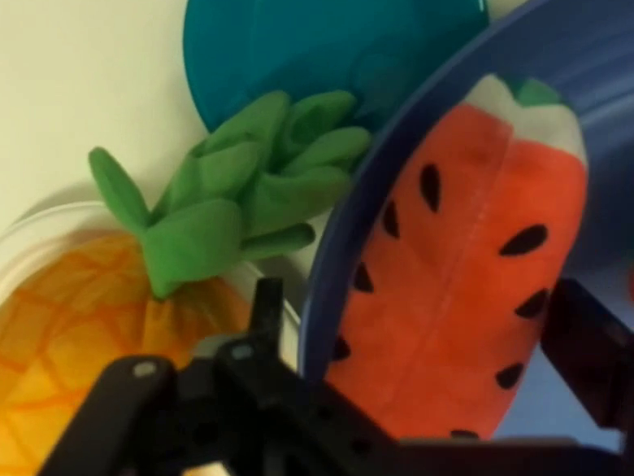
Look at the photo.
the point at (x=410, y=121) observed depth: 16.4 cm
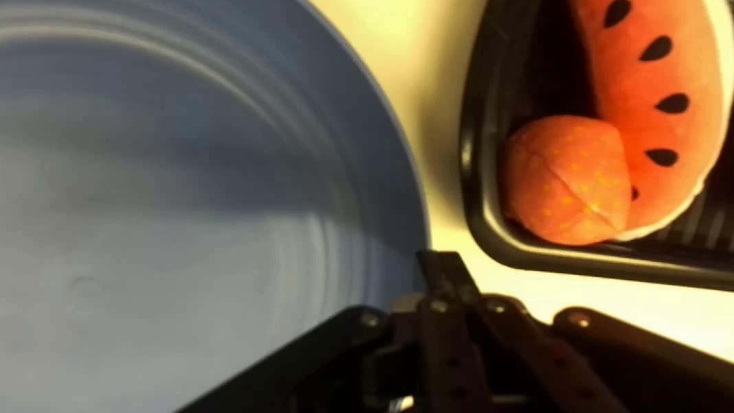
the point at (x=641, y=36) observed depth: 18.6 cm
